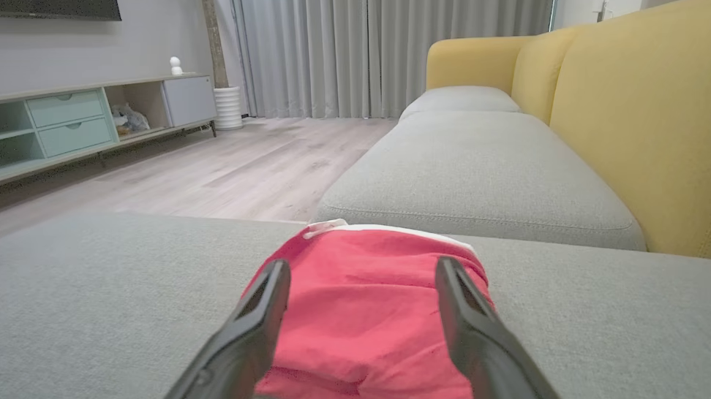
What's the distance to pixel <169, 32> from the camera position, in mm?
Its depth is about 3048 millimeters.

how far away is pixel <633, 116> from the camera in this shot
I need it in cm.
It's roughly 70.5 centimeters from the lens.

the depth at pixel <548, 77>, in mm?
1502 millimeters from the camera.

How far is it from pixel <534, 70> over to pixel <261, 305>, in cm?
roughly 201.8 centimeters

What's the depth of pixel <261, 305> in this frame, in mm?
Somewhere near 81 millimeters.

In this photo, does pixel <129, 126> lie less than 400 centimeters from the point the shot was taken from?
yes

